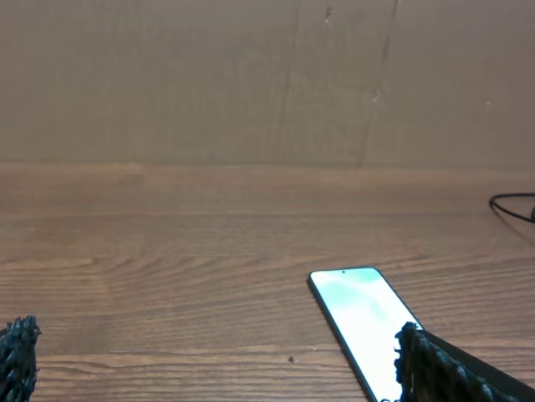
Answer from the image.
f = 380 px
how far forward along the approach axis is the phone @ (367, 313) relative to the finger tips
(in m) Format: JSON
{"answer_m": 0.188}

